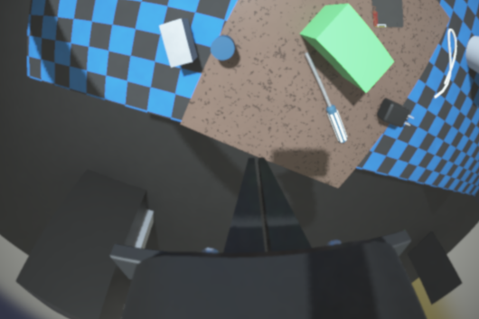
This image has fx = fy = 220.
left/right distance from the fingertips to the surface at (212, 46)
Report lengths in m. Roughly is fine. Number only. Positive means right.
-0.04
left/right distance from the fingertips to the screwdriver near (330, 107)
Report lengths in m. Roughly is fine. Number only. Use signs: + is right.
0.11
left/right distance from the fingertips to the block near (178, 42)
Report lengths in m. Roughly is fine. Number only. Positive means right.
-0.07
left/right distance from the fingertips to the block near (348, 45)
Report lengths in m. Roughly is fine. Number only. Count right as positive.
0.10
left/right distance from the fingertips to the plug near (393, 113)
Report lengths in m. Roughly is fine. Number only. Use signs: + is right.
0.21
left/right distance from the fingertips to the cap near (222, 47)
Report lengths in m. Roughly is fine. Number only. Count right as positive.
-0.03
